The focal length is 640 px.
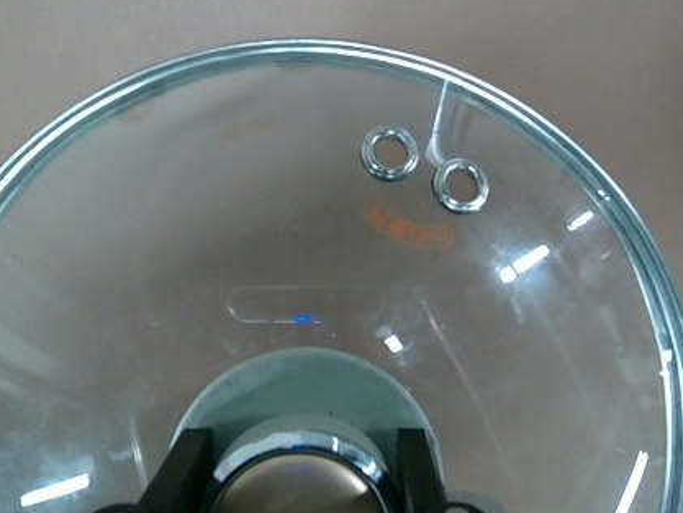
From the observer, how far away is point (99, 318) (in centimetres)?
19.0

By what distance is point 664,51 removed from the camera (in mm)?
368

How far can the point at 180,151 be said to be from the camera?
19.2cm

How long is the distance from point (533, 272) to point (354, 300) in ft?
0.21

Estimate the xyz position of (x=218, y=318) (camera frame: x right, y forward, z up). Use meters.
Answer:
(-0.038, 0.198, -0.019)

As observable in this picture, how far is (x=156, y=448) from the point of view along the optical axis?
210 mm

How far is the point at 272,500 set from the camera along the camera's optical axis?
0.13 m

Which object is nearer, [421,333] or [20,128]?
[421,333]

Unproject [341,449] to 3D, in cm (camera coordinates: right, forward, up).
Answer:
(0.0, 13.6, -4.1)

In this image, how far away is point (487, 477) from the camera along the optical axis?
0.797 ft

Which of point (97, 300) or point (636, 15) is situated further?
point (636, 15)

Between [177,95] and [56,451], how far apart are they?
0.12 m

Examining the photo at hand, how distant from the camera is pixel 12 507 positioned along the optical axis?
20.1cm

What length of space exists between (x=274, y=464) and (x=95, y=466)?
0.10 metres

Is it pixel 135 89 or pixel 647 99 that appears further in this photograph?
pixel 647 99

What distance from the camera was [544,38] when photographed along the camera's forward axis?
0.36 m

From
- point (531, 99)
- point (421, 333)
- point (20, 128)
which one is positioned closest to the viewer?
point (421, 333)

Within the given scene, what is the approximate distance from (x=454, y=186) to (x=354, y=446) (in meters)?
0.09

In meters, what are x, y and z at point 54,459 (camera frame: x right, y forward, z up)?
(-0.091, 0.204, -0.064)

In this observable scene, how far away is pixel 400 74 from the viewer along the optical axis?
17.8cm

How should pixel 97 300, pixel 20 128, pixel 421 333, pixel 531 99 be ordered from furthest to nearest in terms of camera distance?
pixel 531 99, pixel 20 128, pixel 421 333, pixel 97 300

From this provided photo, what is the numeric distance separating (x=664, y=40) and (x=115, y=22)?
31.3 centimetres

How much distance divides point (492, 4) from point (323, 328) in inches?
9.13
